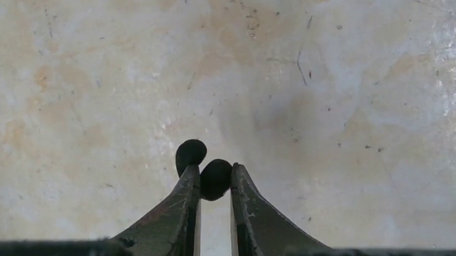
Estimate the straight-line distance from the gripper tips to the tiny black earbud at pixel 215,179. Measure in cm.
0.5 cm
